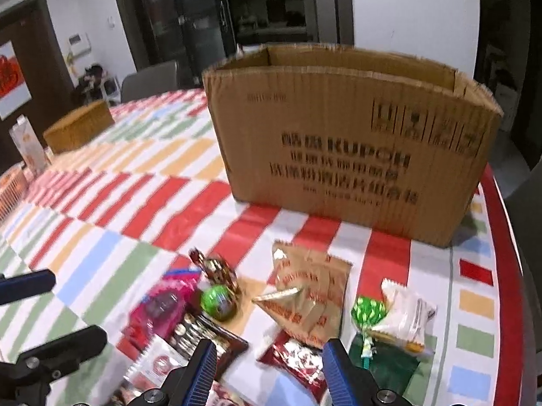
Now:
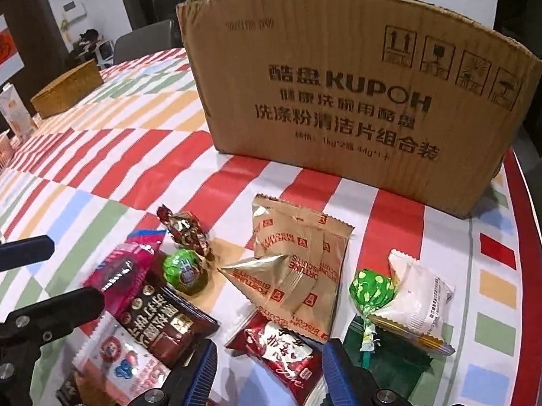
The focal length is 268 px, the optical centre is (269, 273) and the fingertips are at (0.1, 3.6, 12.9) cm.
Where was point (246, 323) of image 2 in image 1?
[273, 341]
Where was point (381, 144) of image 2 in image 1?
[372, 194]
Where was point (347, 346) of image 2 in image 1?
[350, 354]
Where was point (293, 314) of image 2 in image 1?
[309, 332]
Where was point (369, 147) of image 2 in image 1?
[363, 197]
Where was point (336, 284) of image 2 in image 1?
[340, 308]
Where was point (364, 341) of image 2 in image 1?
[363, 349]
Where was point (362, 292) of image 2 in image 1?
[360, 314]
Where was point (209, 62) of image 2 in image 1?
[231, 127]
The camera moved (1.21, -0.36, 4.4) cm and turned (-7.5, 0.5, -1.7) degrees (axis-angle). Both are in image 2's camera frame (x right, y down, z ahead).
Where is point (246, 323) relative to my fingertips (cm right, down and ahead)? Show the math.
In image 1: (273, 341)
Lens distortion: small
Corrected for the turn = (273, 341) rotated by (7.5, -0.5, 1.7) degrees = (269, 305)
Parallax in x = 269 - 246 = 23 px
Pixels from centre = 269 - 269 = 0 px
Depth = (focal length * move right - pixels from centre * move ahead) / parallax = (268 * 1.21 - 0 * 4.4) / 23 = (324.28 - 0) / 23 = 324.28 / 23 = 14.1 cm
Right of the camera = (x - centre x) * depth / focal length = (246 - 269) * 14.1 / 268 = -1.2 cm
Down from the camera = (y - centre y) * depth / focal length = (323 - 273) * 14.1 / 268 = 2.6 cm
From the fingertips = (right, down, depth) - fingertips = (-1.2, 2.6, 14.1) - (0.1, 3.6, 12.9) = (-1.3, -1.0, 1.2) cm
If I closed now, would that point be between the fingertips? maybe
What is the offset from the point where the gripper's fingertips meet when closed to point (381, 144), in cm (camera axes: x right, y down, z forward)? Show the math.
In image 1: (372, 194)
Lens distortion: too large to triangulate
Depth by eye ≈ 15.7 cm
Right of the camera ≈ 7.6 cm
Down from the camera ≈ -8.8 cm
From the fingertips = (right, down, depth) - fingertips = (7.6, -8.8, 15.7) - (0.1, 3.6, 12.9) = (7.5, -12.4, 2.8) cm
If I closed now, would that point be between the fingertips? no
